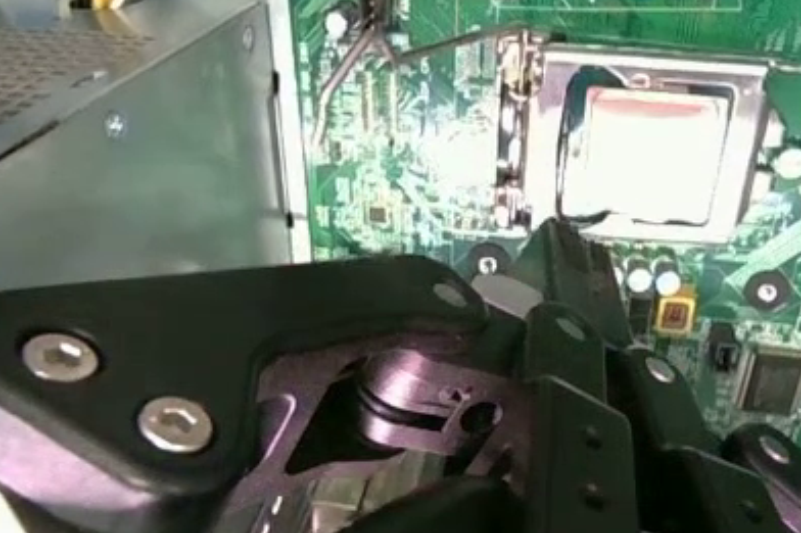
**Question:** What width must the gripper clear to close on the cpu seen at (650, 154)? In inches, please.
**Answer:** 1.4

**Question:** Tell me the distance between the metal power supply box seen at (58, 150) and the cpu seen at (650, 154). In inches, please.
**Answer:** 4.9

